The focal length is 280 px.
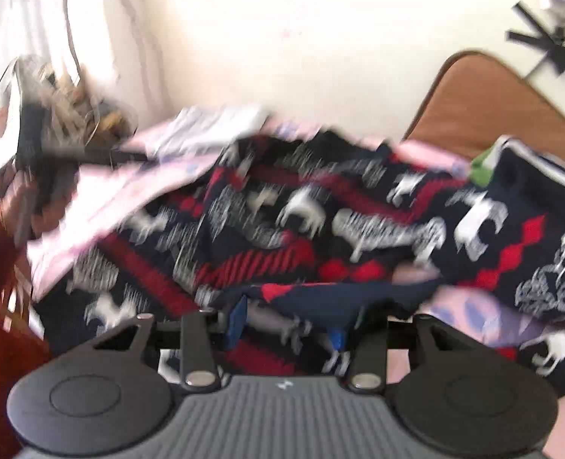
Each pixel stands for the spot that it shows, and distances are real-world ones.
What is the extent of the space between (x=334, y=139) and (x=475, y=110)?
216mm

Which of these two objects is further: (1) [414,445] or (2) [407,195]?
(2) [407,195]

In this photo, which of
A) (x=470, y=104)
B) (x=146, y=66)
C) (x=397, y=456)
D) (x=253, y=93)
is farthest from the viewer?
(x=146, y=66)

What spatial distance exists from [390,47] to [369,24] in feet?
0.16

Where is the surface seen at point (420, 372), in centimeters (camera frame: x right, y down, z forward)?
(3.3, 3.4, 5.4)

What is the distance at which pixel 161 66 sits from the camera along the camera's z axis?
2.376 feet

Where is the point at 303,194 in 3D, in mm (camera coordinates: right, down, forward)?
(24, -39, 312)

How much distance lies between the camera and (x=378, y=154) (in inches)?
14.69

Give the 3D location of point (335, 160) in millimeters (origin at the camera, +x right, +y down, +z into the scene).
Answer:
(78, -101, 396)

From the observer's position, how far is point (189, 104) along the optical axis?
75.8cm

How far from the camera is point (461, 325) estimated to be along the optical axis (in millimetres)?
181

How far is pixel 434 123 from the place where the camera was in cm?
33.9

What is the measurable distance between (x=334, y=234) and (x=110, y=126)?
83.5cm

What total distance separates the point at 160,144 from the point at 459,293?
1.978ft

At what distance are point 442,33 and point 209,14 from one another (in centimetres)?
51.0

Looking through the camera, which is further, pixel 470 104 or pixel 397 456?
pixel 470 104

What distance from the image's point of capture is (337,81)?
426 millimetres

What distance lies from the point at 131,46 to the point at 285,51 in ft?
2.09

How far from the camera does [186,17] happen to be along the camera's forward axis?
531 mm

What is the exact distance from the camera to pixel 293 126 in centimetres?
54.8

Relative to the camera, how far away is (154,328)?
0.08 meters

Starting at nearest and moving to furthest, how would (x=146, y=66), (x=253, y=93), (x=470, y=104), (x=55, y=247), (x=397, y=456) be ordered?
(x=397, y=456) → (x=470, y=104) → (x=55, y=247) → (x=253, y=93) → (x=146, y=66)

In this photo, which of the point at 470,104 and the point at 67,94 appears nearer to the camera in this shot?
the point at 470,104
